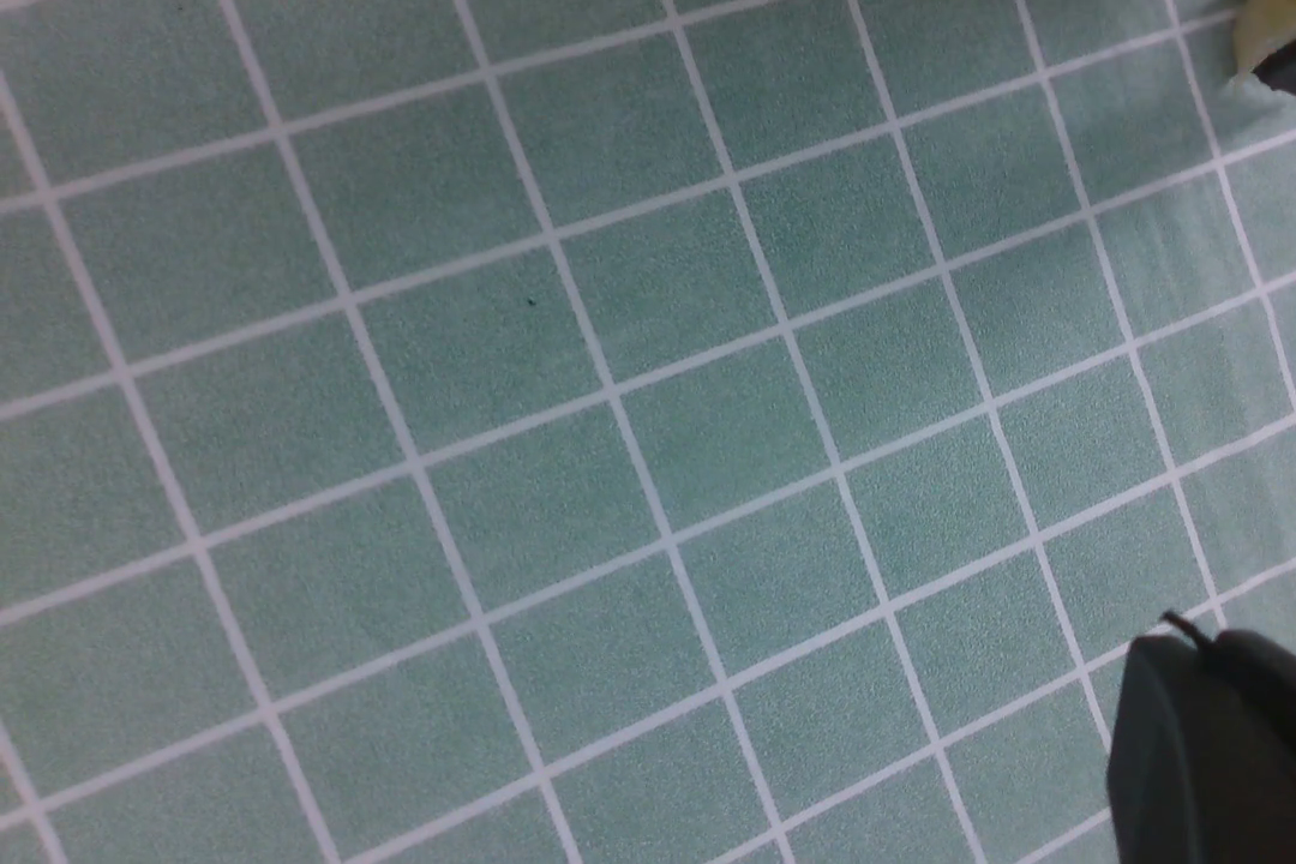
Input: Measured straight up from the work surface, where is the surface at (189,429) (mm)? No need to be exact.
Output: 0 millimeters
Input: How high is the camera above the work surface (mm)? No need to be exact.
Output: 268 millimeters
